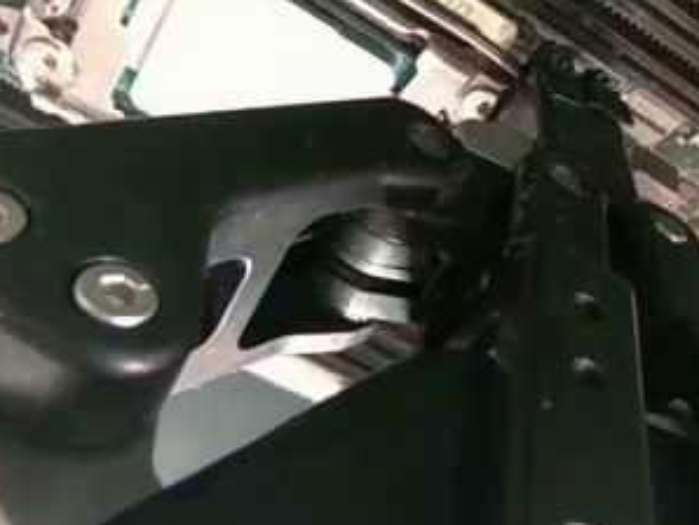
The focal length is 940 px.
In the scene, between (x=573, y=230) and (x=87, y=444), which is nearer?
(x=87, y=444)

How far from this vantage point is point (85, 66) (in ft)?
0.587

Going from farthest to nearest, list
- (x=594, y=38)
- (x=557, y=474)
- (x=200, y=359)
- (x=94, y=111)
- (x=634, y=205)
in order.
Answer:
(x=94, y=111)
(x=594, y=38)
(x=634, y=205)
(x=200, y=359)
(x=557, y=474)

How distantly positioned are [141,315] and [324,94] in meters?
0.099

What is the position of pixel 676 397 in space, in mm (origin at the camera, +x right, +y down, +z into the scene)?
(34, 14, 95)

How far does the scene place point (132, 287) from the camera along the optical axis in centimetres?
7.5

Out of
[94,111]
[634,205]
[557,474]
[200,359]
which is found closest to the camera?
[557,474]

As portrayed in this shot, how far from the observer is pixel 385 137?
0.110 m

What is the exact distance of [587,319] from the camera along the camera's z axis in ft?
0.286

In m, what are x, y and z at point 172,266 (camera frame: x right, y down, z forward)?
(-0.014, 0.000, 0.079)

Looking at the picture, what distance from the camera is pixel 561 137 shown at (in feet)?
0.433

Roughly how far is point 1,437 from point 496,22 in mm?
106

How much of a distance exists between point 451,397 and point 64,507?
31 millimetres

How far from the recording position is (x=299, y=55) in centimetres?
16.0

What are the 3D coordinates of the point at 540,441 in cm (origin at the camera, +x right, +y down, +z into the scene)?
(1.5, 1.4, 7.1)

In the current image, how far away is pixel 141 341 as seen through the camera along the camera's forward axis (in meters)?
0.072

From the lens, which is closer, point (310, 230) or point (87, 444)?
point (87, 444)

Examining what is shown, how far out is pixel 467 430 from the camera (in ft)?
0.261

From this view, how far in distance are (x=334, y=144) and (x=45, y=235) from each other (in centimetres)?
3.6

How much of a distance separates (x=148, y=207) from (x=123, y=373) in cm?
1.8

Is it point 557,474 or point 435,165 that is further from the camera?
point 435,165

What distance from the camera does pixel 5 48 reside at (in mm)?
189

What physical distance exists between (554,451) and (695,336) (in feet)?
0.104
